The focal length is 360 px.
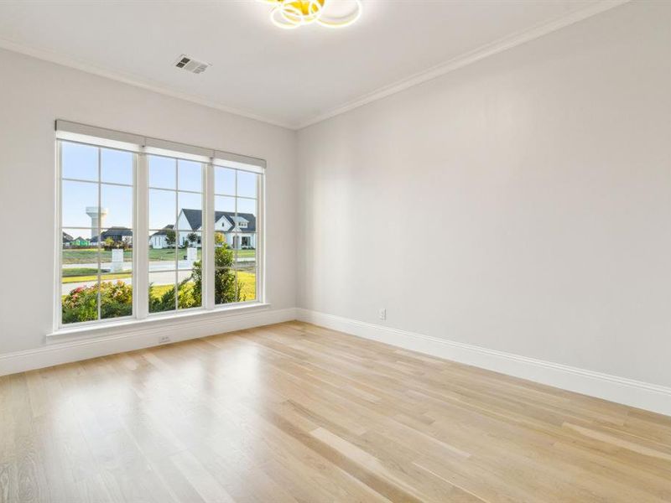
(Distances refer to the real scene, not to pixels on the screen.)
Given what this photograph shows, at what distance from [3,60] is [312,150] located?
3.46 m

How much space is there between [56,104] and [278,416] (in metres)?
3.64

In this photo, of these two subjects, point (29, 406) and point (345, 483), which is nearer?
point (345, 483)

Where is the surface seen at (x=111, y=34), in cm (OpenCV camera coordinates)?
(-198, -192, 308)

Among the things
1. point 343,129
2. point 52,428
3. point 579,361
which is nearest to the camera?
point 52,428

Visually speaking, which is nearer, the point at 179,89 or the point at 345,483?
the point at 345,483

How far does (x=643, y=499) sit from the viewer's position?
172cm

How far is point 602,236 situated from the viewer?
112 inches

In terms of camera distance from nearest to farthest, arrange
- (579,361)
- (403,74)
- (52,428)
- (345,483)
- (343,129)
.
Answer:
(345,483) < (52,428) < (579,361) < (403,74) < (343,129)

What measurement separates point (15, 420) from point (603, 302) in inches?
171

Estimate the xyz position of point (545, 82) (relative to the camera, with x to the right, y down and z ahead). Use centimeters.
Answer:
(179, -145, 310)

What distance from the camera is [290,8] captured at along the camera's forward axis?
262cm

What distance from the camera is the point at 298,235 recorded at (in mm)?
5565

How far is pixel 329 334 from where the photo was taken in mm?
4664

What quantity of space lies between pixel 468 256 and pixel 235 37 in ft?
9.90

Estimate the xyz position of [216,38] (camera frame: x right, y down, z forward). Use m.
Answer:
(-1.07, -1.93, 3.17)

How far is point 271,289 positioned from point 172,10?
354 cm

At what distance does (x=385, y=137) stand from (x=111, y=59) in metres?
3.02

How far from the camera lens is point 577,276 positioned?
2.96 meters

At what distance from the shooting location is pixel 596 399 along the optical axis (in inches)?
111

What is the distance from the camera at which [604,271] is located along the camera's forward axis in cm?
284

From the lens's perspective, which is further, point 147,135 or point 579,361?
point 147,135

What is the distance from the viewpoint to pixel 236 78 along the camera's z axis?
3.93 m
